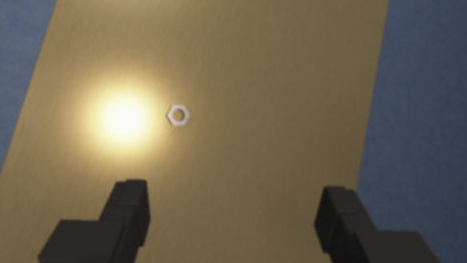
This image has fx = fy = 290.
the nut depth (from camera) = 38 centimeters
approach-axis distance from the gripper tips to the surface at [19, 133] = 17 centimeters
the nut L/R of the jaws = Left
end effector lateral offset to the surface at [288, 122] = Right 10 centimeters
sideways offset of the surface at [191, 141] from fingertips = Left 4 centimeters
